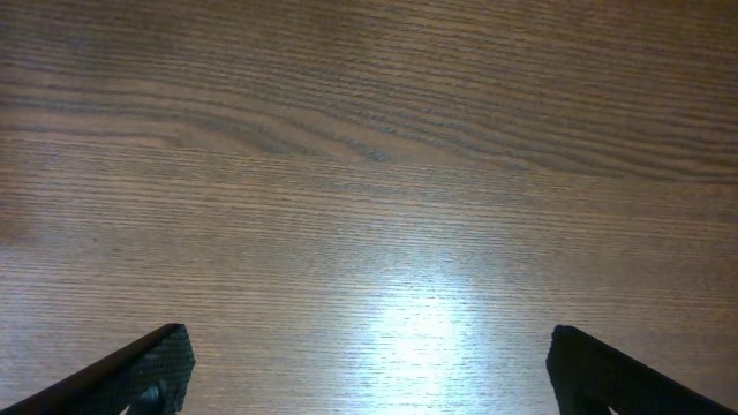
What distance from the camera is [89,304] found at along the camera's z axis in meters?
0.189

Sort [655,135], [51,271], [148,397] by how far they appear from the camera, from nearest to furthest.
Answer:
[148,397]
[51,271]
[655,135]

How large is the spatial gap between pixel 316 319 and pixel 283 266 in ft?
0.120

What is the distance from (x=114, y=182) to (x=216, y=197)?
0.152ft

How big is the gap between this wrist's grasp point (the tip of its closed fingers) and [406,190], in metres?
0.110

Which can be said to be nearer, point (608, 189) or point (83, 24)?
point (83, 24)

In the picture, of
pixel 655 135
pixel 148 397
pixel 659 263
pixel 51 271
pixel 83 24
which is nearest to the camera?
pixel 148 397

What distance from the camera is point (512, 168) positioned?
198 millimetres

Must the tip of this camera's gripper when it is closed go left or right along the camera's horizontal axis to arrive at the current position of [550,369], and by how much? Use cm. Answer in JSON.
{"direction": "right", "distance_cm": 4.7}

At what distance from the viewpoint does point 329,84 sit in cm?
17.5

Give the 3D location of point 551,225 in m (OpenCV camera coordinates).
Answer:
(0.105, 0.011, 0.210)

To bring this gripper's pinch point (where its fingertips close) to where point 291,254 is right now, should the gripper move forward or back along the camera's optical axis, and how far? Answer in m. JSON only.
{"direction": "forward", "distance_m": 0.101}

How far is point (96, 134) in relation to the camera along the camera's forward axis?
168 mm

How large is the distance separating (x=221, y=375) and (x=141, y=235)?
9.0cm

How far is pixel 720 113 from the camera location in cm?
20.4

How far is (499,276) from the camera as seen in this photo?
0.703ft

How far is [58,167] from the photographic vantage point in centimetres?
17.0

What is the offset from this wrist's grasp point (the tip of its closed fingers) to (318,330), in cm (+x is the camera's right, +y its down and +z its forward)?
(-2.6, 3.5, 11.4)

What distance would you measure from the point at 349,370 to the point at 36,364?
6.51 inches

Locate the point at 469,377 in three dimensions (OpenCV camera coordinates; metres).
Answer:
(0.064, 0.106, 0.230)

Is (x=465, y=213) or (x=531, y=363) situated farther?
(x=531, y=363)

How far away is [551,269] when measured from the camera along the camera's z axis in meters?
0.217

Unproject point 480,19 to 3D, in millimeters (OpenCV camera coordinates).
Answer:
(54, -88, 176)

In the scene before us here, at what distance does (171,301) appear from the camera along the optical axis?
0.637ft

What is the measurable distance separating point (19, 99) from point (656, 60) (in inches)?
11.96

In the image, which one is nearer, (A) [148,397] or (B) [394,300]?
(A) [148,397]

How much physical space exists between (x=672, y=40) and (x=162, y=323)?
30.3 centimetres
